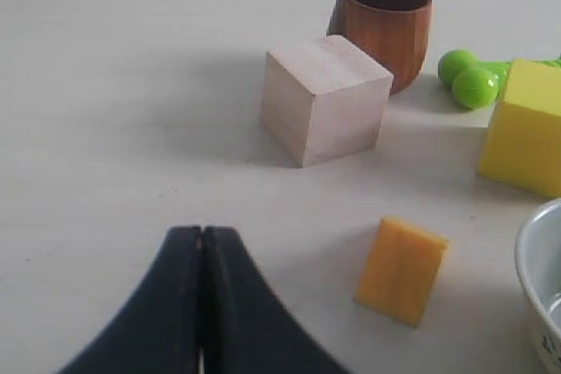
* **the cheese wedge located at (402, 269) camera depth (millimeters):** 300
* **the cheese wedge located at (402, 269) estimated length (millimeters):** 48
